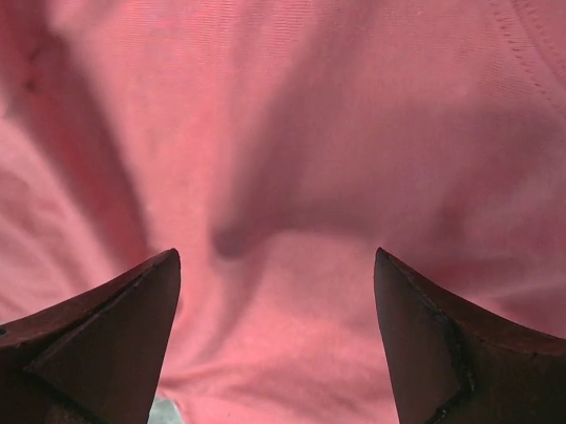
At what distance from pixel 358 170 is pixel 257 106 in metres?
0.040

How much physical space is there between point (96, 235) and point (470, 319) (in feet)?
0.561

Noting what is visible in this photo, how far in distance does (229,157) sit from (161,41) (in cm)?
4.5

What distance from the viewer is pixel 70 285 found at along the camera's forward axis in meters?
0.227

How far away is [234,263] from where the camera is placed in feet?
0.587

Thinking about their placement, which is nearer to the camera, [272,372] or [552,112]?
[552,112]

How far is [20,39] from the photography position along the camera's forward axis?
0.501 feet

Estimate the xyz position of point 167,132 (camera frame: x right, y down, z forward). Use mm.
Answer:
(-43, -30, 155)

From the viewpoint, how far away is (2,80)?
16.4cm

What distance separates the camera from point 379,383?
18.9cm

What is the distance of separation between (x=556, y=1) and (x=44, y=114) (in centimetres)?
17.7

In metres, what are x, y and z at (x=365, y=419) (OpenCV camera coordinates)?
(0.042, 0.104, 0.206)

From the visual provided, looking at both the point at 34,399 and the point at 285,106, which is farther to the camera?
the point at 285,106

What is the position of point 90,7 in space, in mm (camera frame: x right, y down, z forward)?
(-65, -69, 139)

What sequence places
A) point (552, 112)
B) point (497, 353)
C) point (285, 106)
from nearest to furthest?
point (497, 353), point (552, 112), point (285, 106)

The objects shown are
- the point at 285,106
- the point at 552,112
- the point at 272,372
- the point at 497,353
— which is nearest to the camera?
the point at 497,353

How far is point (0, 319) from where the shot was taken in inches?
10.78

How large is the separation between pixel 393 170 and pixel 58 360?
0.346 feet

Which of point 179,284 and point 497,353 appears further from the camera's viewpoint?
point 179,284

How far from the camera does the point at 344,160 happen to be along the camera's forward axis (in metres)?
0.138

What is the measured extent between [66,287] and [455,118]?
21.4cm

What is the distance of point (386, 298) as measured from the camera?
129mm

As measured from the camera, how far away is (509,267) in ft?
0.455
